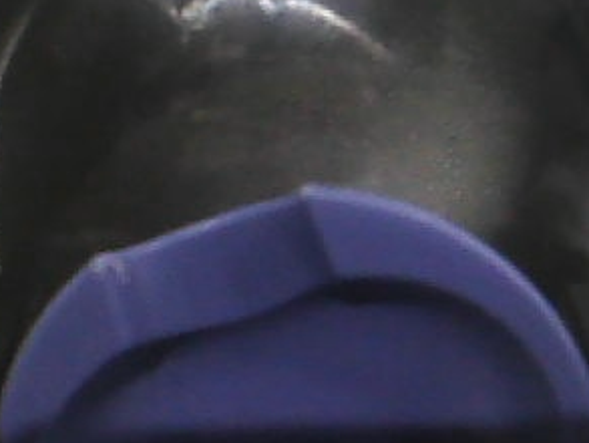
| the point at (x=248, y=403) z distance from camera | 10 cm |
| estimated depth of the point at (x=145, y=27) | 15 cm |
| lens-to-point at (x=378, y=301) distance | 9 cm |
